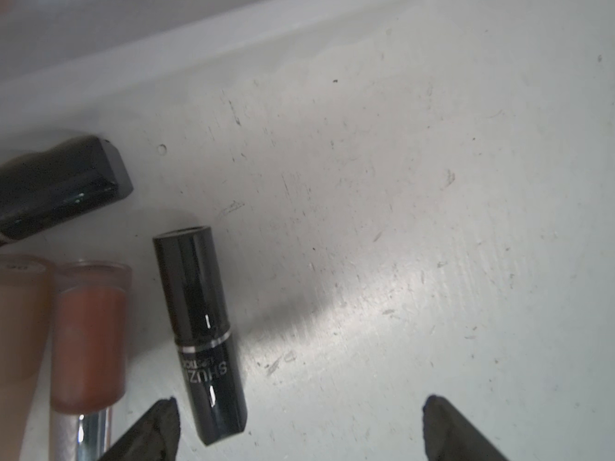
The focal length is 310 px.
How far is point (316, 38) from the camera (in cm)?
12.4
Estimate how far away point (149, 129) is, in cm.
11.7
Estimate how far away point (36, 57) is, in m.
0.106
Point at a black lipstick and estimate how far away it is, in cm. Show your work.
Location: (183, 248)
Endpoints: (180, 229), (223, 438)
Size in pixels = sqrt((223 - 180)^2 + (438 - 229)^2) = 213 px
Physical size ≈ 7.6 cm
Depth = focal length * physical size / size in pixels = 310 * 7.6 / 213 = 11.1 cm
